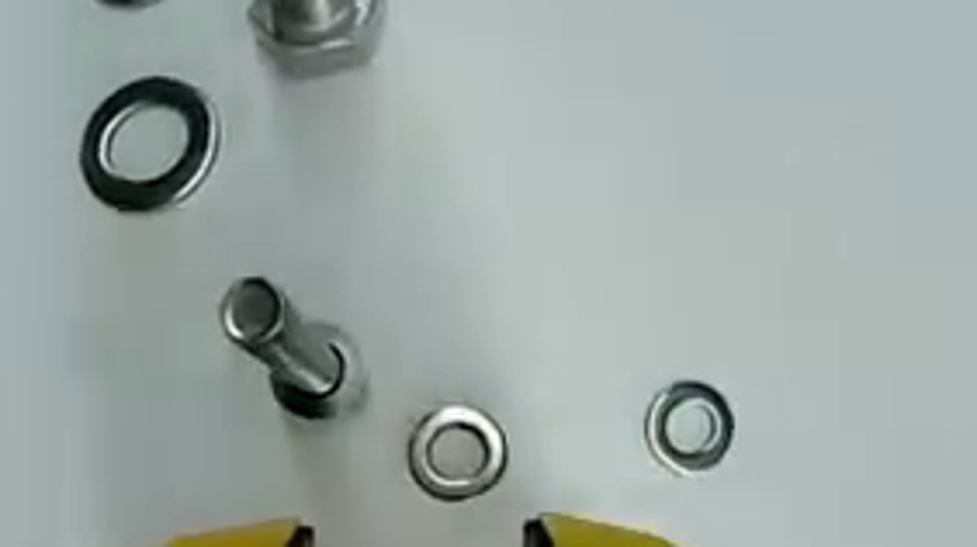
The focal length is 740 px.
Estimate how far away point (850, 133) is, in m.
0.161
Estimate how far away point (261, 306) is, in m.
0.089
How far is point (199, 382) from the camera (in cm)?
14.8
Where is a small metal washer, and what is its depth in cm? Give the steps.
Position in the image: (452, 417)
Endpoints: (410, 453), (507, 453)
Size in the image = 507 − 410 = 97 px
Real size ≈ 1.9 cm
Distance from the camera = focal length × real size ÷ size in the image = 740 × 1.9 ÷ 97 = 14.5 cm
